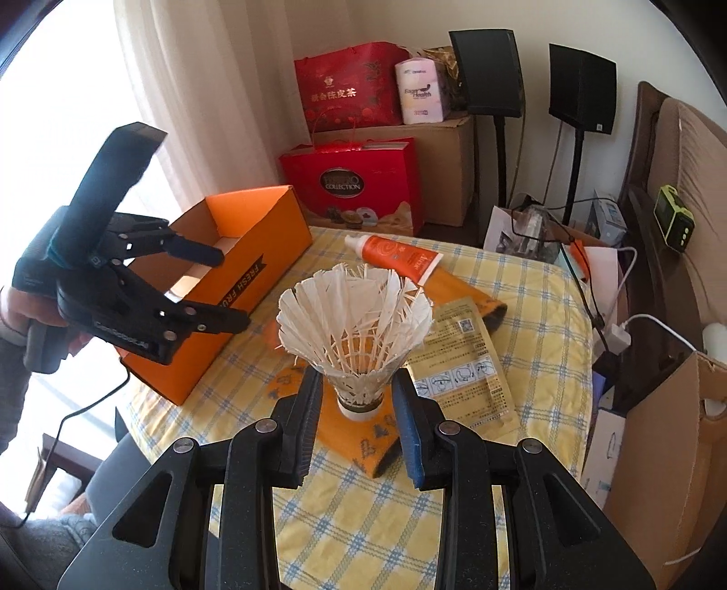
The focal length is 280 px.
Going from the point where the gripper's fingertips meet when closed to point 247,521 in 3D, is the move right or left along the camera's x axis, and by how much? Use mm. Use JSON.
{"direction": "left", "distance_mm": 24}

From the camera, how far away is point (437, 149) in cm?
52.7

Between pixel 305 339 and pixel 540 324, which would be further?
pixel 540 324

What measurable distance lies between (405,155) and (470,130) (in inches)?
10.20

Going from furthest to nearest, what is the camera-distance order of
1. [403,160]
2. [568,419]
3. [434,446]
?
1. [403,160]
2. [568,419]
3. [434,446]

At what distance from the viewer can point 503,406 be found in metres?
0.187

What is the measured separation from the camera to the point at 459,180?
0.563 metres

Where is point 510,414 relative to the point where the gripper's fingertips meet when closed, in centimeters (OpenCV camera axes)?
(12.0, 5.3, 5.4)

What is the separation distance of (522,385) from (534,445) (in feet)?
0.545

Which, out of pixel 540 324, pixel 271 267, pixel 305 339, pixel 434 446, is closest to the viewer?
pixel 434 446

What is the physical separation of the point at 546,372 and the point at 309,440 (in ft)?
0.721

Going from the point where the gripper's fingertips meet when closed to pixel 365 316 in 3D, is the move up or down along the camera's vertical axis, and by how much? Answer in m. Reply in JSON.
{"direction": "up", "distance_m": 0.030}

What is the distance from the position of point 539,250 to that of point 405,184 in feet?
1.000

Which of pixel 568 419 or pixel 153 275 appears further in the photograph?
pixel 153 275

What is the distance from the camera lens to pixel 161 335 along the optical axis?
0.124 metres

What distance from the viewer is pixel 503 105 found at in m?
0.447

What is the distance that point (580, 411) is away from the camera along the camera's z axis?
0.548 ft

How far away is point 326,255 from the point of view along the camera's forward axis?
379 millimetres

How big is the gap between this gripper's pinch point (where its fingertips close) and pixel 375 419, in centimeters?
8.8

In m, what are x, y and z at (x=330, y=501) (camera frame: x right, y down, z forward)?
(-0.020, 0.151, 0.170)

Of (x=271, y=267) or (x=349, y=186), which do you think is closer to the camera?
(x=271, y=267)

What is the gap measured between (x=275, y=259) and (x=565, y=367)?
341 millimetres

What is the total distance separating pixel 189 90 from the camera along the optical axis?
1.113ft

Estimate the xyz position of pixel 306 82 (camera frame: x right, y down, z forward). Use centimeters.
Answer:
(-11.9, -51.5, 50.4)

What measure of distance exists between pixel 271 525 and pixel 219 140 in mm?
613

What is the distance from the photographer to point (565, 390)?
18.4 cm

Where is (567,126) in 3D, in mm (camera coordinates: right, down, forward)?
(615, -509, 517)
